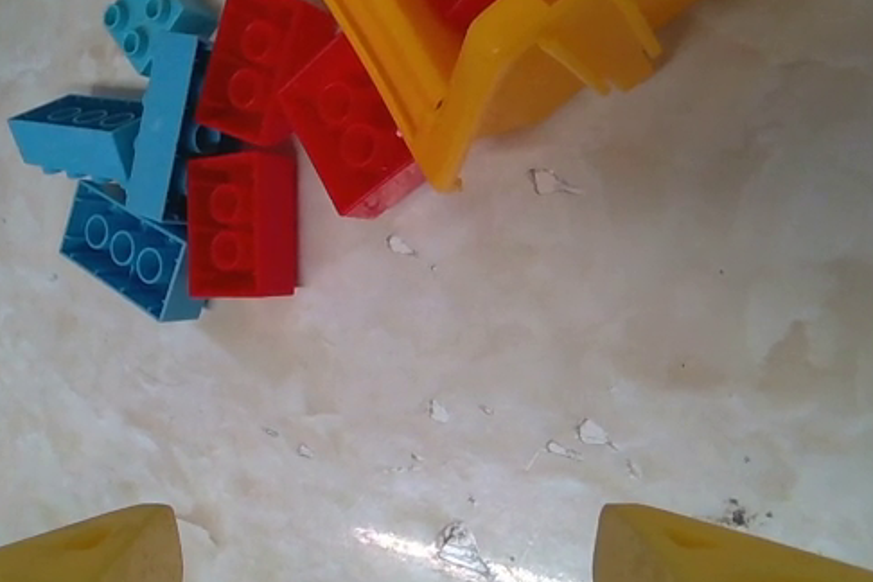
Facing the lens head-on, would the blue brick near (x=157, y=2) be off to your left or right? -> right
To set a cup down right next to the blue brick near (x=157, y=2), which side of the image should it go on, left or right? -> left
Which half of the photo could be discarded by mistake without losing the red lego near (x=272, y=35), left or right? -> right
